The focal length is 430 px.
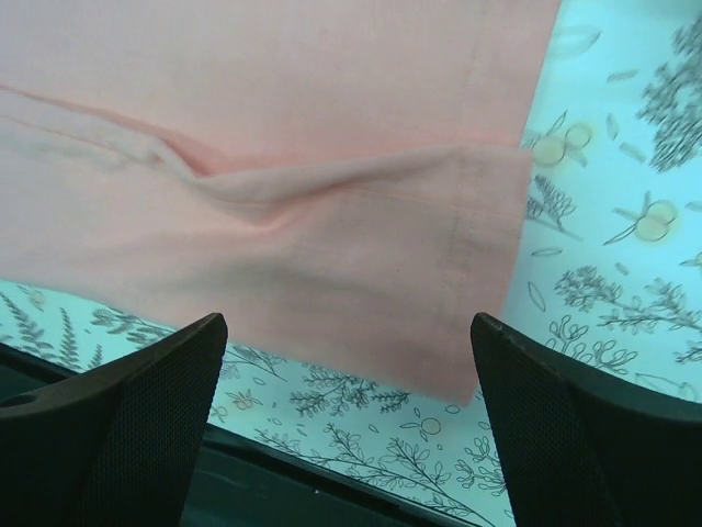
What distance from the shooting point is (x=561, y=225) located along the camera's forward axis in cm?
16.5

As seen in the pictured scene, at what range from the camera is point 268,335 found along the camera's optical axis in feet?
0.68

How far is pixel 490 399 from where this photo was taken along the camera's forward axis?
129mm

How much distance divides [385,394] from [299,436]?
0.05 metres

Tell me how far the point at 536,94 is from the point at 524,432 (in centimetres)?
11.7

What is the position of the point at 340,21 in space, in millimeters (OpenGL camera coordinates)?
(-4, 94, -163)

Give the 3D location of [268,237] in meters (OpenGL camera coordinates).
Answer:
(-0.037, 0.014, -0.193)

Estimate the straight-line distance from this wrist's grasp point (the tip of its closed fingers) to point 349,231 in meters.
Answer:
0.05

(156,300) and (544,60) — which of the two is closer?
(544,60)

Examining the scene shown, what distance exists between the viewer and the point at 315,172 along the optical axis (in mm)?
181

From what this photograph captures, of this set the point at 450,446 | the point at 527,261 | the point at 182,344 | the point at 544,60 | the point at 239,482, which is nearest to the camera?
the point at 182,344

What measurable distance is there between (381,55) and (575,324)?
13.1cm

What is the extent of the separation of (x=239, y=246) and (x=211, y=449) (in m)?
0.12

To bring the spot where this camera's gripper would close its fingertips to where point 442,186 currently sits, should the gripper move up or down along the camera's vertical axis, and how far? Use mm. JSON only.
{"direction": "up", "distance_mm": 52}

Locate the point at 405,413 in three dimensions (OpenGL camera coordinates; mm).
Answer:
(25, -68, -202)

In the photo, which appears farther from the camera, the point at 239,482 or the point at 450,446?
the point at 239,482

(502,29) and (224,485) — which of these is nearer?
(502,29)

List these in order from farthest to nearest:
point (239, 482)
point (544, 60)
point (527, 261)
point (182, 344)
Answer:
1. point (239, 482)
2. point (527, 261)
3. point (544, 60)
4. point (182, 344)

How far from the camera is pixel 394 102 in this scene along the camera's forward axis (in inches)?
6.56

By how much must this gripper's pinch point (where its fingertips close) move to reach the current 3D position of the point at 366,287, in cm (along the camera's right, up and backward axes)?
(0.8, 1.1, -4.0)

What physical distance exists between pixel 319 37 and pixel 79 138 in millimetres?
125

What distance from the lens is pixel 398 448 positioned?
20.8 centimetres

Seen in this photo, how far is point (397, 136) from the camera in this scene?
0.17 metres

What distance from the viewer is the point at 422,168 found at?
170 millimetres

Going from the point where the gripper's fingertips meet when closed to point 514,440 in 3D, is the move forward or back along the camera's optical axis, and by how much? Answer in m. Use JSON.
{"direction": "back", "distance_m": 0.039}

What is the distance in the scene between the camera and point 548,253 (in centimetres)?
16.9
